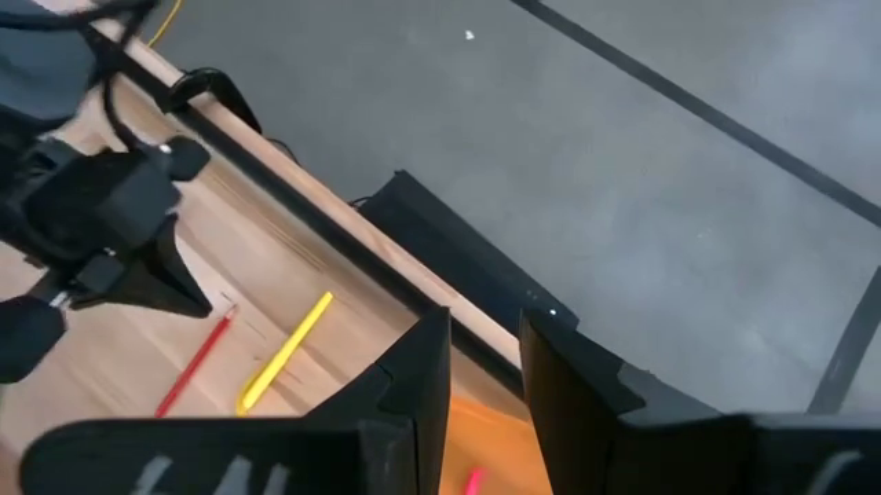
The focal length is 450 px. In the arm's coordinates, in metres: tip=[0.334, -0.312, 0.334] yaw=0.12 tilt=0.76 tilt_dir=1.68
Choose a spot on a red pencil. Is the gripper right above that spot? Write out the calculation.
Red pencil: at (225, 322)
Going straight down, the gripper lands at: (454, 406)
Gap right in the picture ≈ -0.230 m
Gap up in the picture ≈ 0.076 m
Picture right, in the arm's axes = (cos(yaw), sin(yaw)) = (cos(0.12), sin(0.12)) = (0.993, 0.120)
Picture up, in the arm's axes = (-sin(yaw), cos(yaw)) = (-0.120, 0.993)
Move = gap right * picture right + gap up * picture up = -0.230 * (0.993, 0.120) + 0.076 * (-0.120, 0.993) = (-0.238, 0.048) m
Target = tip + move = (0.334, -0.312) + (-0.238, 0.048) = (0.096, -0.264) m
Distance to move = sqrt((-0.238)^2 + 0.048^2) = 0.243 m
Lined up (within 0.02 m)? 0.243 >= 0.02, so no
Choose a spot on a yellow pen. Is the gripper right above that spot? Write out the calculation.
Yellow pen: at (258, 384)
Going straight down, the gripper lands at: (454, 406)
Gap right in the picture ≈ -0.187 m
Gap up in the picture ≈ 0.017 m
Picture right, in the arm's axes = (cos(yaw), sin(yaw)) = (cos(0.12), sin(0.12)) = (0.993, 0.120)
Picture up, in the arm's axes = (-sin(yaw), cos(yaw)) = (-0.120, 0.993)
Move = gap right * picture right + gap up * picture up = -0.187 * (0.993, 0.120) + 0.017 * (-0.120, 0.993) = (-0.188, -0.006) m
Target = tip + move = (0.334, -0.312) + (-0.188, -0.006) = (0.146, -0.318) m
Distance to move = sqrt((-0.188)^2 + (-0.006)^2) = 0.188 m
Lined up (within 0.02 m)? 0.188 >= 0.02, so no
